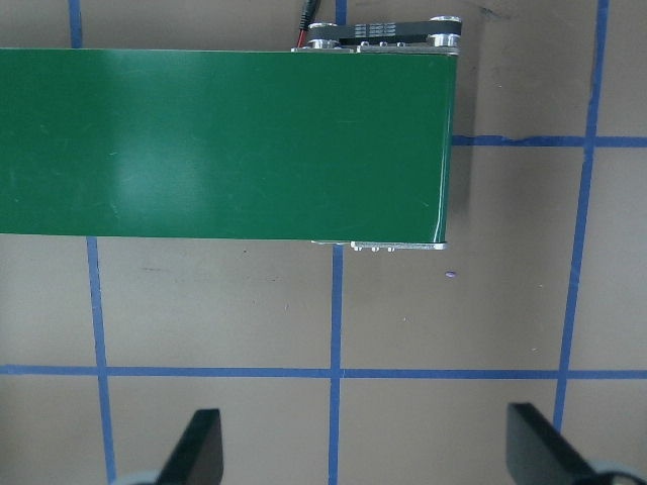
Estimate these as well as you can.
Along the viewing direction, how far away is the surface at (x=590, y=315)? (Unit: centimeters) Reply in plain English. In this image, the depth of the surface at (x=590, y=315) is roughly 48.0 centimeters.
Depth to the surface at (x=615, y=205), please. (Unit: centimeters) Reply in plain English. The distance from the camera to the surface at (x=615, y=205) is 45.8 centimeters.
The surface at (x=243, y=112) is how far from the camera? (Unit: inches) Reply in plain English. The depth of the surface at (x=243, y=112) is 14.7 inches.
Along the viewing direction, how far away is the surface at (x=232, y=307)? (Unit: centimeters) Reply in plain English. The distance from the camera to the surface at (x=232, y=307) is 47.8 centimeters.
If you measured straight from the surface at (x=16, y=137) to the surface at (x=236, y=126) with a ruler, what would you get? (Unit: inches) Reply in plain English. The distance from the surface at (x=16, y=137) to the surface at (x=236, y=126) is 7.0 inches.
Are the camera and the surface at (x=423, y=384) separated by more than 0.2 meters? yes
